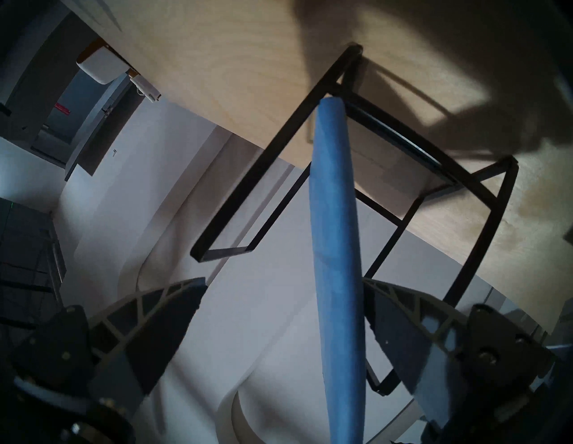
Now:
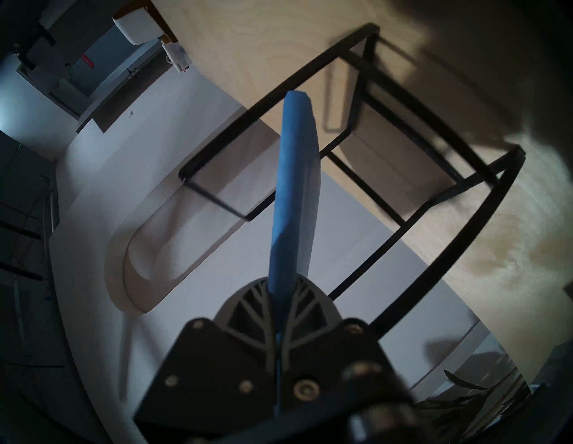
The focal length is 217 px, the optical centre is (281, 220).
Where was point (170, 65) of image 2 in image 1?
[142, 96]
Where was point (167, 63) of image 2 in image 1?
[139, 96]
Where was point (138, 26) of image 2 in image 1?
[103, 66]
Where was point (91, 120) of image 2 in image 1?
[77, 166]
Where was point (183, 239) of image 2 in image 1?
[190, 263]
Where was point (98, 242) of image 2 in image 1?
[108, 283]
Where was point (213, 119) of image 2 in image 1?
[194, 141]
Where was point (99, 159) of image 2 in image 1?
[93, 202]
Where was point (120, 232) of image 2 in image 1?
[127, 270]
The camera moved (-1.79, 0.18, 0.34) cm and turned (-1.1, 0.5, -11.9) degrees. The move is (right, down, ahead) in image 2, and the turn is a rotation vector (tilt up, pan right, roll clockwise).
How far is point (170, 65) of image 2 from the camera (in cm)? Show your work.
In image 1: (142, 96)
Lens distortion: too large to triangulate
Depth ~ 259.7 cm
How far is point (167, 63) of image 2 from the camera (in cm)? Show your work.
In image 1: (139, 96)
Lens distortion: too large to triangulate
Depth ~ 262.9 cm
